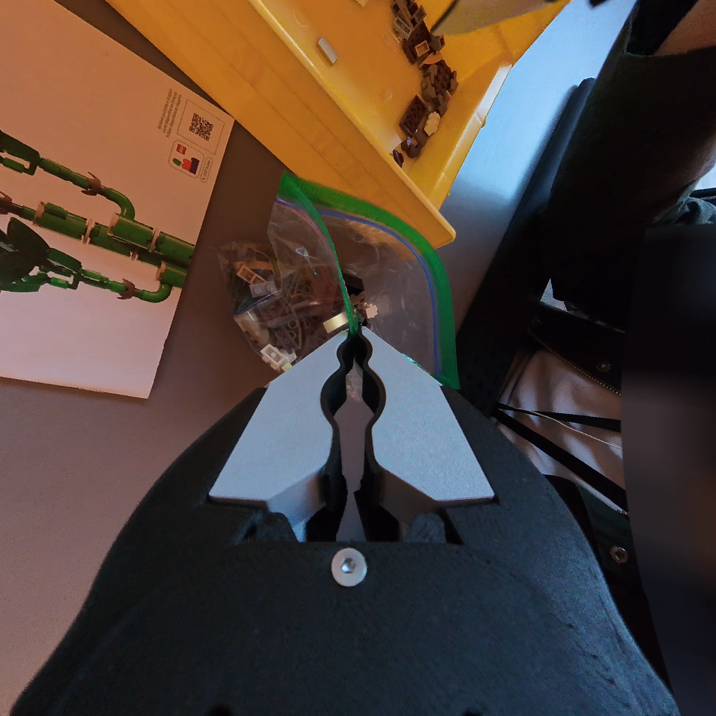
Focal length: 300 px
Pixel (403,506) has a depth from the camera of 2.7 inches.
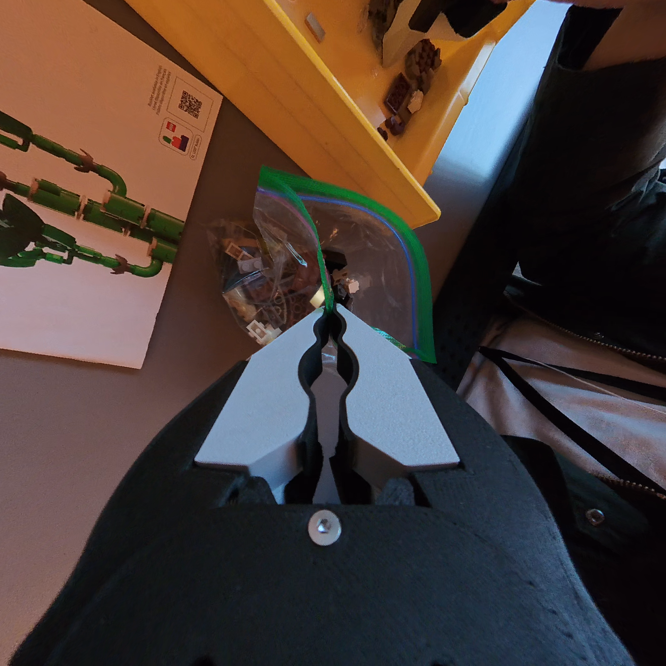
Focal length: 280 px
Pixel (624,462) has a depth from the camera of 9.9 inches.
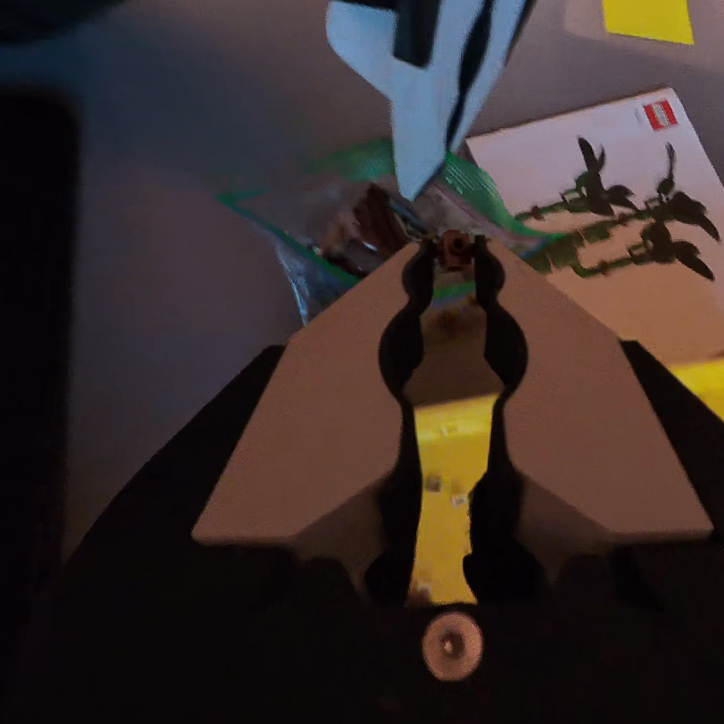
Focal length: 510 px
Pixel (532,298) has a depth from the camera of 4.0 inches.
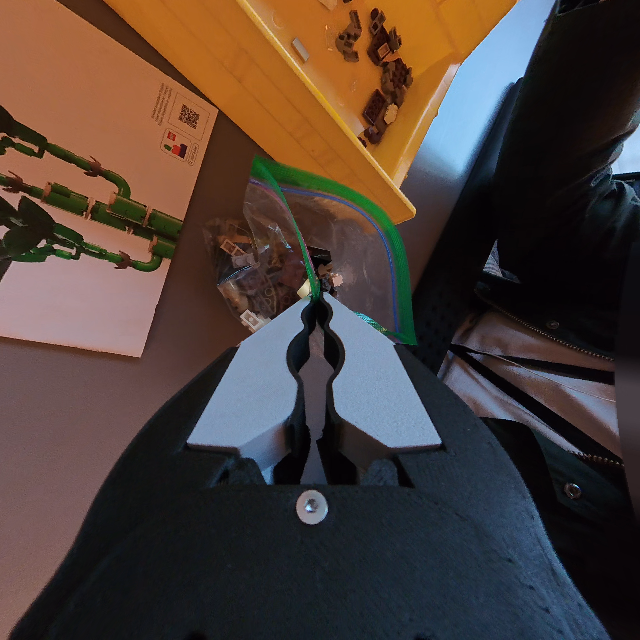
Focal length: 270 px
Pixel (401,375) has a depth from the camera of 3.3 inches.
